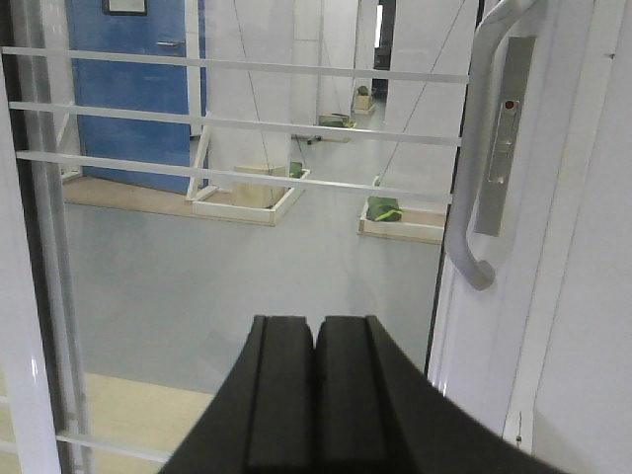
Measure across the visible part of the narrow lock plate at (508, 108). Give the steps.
Physical size: about 21.3 cm
Endpoints: (485, 234), (522, 36)
Size in pixels = sqrt((522 - 485)^2 + (234 - 36)^2) = 201 px
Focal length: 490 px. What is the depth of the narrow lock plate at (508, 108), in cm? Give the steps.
Distance from the camera = focal length * physical size / size in pixels = 490 * 21.3 / 201 = 51.9 cm
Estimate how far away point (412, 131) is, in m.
0.567
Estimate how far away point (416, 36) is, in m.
0.537
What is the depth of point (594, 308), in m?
0.582
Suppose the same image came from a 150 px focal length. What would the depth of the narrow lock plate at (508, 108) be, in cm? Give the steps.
Distance from the camera = focal length * physical size / size in pixels = 150 * 21.3 / 201 = 15.9 cm
